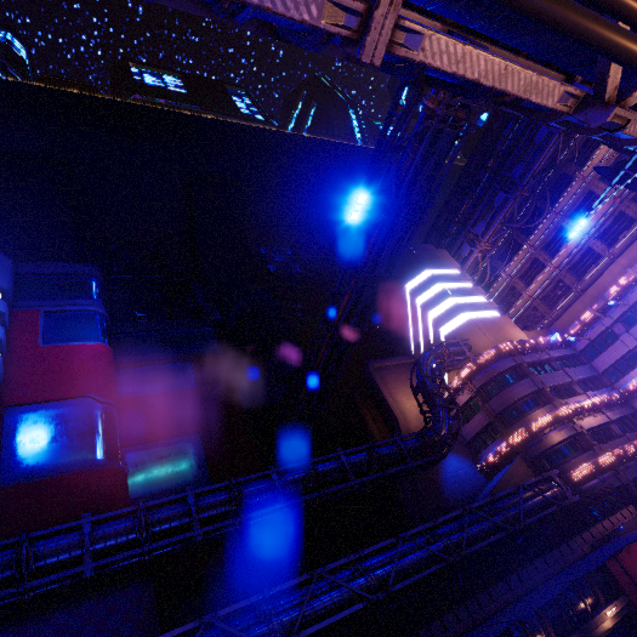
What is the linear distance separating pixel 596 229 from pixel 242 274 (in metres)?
49.8

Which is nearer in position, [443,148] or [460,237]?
[443,148]

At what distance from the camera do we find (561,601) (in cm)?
2127

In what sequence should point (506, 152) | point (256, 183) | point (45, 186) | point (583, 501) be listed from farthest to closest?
point (256, 183), point (45, 186), point (506, 152), point (583, 501)

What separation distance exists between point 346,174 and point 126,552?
235 ft

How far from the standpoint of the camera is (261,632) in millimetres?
15060

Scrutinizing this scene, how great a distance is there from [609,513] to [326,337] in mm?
24027

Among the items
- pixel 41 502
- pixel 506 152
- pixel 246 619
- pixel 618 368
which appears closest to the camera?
pixel 246 619

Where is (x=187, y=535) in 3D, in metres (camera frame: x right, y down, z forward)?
(-6.85, 11.43, 19.77)

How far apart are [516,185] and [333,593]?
50.1 metres

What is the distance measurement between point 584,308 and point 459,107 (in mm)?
33037

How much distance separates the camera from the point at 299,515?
1655 inches

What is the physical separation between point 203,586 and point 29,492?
13.3 m

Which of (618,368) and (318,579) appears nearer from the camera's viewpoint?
(318,579)

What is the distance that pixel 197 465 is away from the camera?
3282cm

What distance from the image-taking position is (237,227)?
6688 cm

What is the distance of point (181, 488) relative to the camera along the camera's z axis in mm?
31063

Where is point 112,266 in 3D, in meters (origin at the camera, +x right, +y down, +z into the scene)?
(-32.23, -7.95, 61.95)

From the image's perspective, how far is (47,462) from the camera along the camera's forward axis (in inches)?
890

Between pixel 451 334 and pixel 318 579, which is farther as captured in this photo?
pixel 451 334

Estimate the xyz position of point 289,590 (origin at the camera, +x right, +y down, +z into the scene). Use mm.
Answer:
(-1417, 13411, 18312)

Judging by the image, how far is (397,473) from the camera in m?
27.5

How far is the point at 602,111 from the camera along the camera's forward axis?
3.50m
